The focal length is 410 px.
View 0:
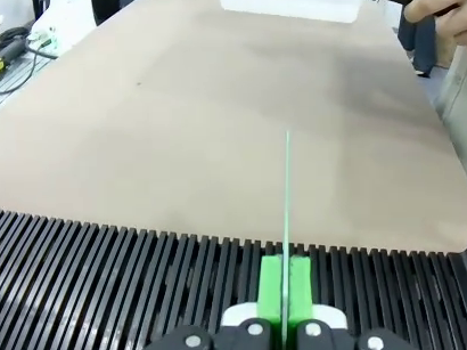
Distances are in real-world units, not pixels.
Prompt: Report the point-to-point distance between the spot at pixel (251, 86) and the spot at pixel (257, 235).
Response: Approximately 0.273 meters.

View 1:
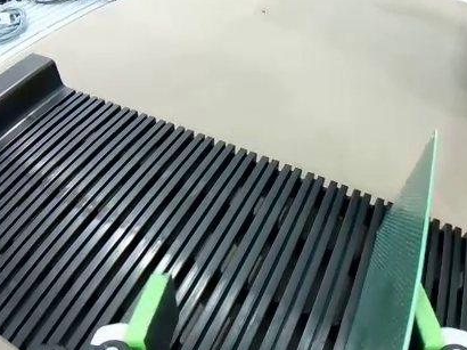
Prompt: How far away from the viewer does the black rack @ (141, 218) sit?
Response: It's roughly 0.224 meters from the lens.

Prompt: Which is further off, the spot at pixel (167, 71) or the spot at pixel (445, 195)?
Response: It would be the spot at pixel (167, 71).

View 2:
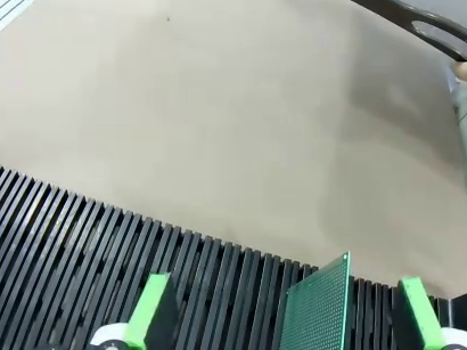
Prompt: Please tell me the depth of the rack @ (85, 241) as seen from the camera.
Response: The rack @ (85, 241) sits about 0.284 meters away.

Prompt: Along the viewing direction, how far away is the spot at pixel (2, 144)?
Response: It's about 0.336 meters away.

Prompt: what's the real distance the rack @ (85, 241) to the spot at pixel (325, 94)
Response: Straight line: 0.320 meters.

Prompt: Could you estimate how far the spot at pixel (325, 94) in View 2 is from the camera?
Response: The depth is 0.469 meters.

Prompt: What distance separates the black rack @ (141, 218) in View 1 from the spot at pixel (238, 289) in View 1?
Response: That's roughly 0.068 meters.

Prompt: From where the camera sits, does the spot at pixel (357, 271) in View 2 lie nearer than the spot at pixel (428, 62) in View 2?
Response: Yes.

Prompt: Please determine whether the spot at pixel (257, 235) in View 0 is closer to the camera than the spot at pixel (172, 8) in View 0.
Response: Yes.

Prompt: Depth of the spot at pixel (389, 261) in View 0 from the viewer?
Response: The depth is 0.283 meters.

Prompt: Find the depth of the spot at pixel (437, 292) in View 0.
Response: That's 0.258 meters.

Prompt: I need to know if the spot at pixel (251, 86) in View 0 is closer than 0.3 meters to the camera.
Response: No.

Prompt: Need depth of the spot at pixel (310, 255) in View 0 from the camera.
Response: Depth: 0.287 meters.

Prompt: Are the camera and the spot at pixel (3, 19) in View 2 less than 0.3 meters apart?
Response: No.

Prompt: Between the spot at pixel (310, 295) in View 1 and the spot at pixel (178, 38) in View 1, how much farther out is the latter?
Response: It's 0.225 meters farther away.

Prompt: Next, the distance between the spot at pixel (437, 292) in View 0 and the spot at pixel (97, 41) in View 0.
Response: ~0.668 meters

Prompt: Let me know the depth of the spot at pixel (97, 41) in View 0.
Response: Looks like 0.686 meters.

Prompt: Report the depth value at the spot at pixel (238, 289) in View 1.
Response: Somewhere near 0.199 meters.

